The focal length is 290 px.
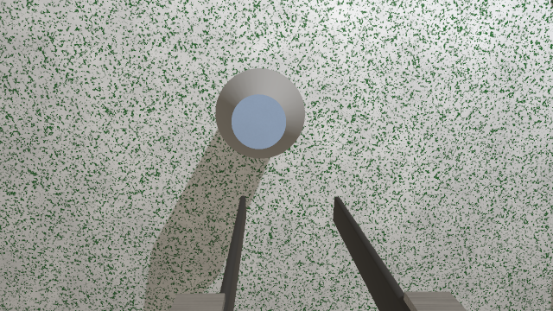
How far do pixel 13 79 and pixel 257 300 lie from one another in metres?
0.401

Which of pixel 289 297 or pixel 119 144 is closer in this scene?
pixel 119 144

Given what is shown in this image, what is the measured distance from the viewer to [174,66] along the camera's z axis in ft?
1.095

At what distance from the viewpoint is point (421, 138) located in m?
0.363

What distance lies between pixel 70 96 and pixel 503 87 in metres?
0.514

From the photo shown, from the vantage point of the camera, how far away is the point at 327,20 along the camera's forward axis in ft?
1.082

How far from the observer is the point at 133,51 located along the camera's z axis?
1.078 feet

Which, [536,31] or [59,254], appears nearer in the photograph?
[536,31]

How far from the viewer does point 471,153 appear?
0.369 m

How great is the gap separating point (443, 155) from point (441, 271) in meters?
0.165

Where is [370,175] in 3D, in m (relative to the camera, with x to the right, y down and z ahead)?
(0.119, 0.026, 0.370)

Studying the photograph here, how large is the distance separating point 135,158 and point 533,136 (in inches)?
19.59

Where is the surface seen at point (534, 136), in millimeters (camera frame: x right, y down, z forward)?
(326, -25, 368)

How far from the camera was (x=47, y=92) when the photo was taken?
334 mm

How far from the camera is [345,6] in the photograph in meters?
0.328

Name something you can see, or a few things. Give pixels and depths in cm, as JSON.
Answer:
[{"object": "bottle", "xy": [260, 113], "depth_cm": 15.9}]

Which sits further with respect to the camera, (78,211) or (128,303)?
(128,303)

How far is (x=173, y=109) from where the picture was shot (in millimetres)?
343
